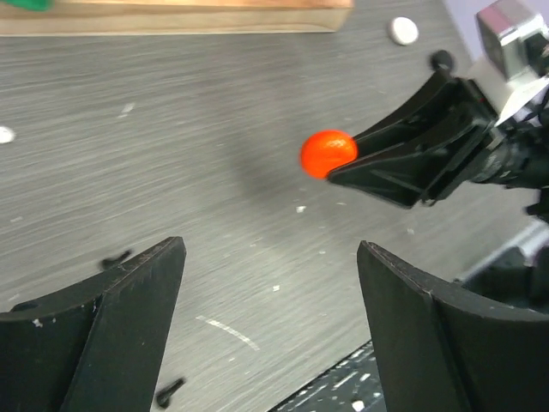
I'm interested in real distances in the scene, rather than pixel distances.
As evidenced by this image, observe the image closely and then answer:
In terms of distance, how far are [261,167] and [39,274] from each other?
262 millimetres

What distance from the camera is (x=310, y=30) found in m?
0.515

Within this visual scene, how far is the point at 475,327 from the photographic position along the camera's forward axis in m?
0.063

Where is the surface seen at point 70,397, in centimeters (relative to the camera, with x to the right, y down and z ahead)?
(-4.4, 4.1, 7.1)

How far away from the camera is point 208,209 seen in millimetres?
393

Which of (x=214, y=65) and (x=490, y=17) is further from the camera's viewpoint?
(x=214, y=65)

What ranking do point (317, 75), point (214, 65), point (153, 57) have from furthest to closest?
point (317, 75), point (214, 65), point (153, 57)

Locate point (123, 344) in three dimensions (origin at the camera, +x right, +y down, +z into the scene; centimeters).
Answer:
(-4.1, 3.7, 9.0)

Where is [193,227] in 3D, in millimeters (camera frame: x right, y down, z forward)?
(-92, 22, 381)

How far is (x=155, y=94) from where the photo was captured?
401 mm

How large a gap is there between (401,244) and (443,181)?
0.224 m

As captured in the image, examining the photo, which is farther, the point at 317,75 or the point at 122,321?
the point at 317,75

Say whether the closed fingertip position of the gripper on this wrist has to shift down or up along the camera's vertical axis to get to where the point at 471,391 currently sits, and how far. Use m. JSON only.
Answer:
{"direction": "down", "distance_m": 0.021}

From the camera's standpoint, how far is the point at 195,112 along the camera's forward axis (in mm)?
416

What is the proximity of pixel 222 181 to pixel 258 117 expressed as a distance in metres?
0.107

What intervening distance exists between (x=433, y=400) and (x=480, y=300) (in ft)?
0.089

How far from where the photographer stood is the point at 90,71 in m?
0.378

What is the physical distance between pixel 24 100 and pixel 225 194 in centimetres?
23.0

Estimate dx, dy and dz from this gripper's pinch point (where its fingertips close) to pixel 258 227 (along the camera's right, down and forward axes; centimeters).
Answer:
(-1.7, 0.7, 26.1)

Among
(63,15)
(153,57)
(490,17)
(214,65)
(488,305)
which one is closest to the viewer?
(488,305)

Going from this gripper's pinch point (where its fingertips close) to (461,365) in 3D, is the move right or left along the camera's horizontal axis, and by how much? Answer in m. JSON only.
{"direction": "right", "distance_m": 0.041}

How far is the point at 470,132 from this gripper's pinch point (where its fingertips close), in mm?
181

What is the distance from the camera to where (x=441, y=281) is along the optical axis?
97 millimetres

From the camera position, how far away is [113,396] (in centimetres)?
8.5

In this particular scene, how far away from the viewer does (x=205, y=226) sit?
38.7 centimetres

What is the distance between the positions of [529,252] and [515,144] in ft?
1.428

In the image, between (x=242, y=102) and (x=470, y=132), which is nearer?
(x=470, y=132)
